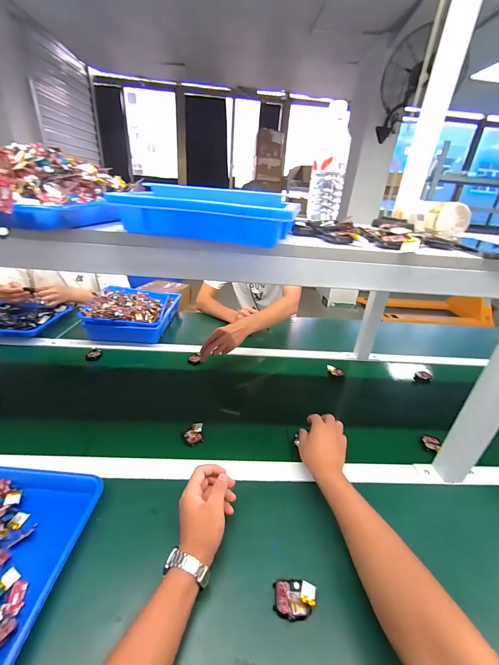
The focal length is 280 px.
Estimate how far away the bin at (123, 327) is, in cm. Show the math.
Opposite edges: (79, 312), (172, 319)
Actual size ≈ 35.1 cm
Apparent size = √((172 − 79)² + (319 − 312)²) = 93 px
Distance from the camera = focal length × actual size ÷ apparent size = 280 × 35.1 ÷ 93 = 105.7 cm
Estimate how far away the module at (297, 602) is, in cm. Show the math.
Opposite edges: (274, 600), (316, 600)
Actual size ≈ 5.4 cm
Apparent size = 316 − 274 = 42 px
Distance from the camera = focal length × actual size ÷ apparent size = 280 × 5.4 ÷ 42 = 36.0 cm
